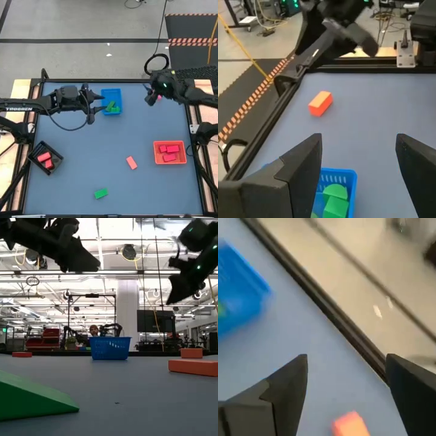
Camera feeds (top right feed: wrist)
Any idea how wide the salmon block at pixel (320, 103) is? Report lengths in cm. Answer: Just about 4.3 cm.
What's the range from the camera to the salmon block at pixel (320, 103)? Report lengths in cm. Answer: About 46.4 cm from the camera.
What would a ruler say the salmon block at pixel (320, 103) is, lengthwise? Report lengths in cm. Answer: 7.3 cm, roughly.
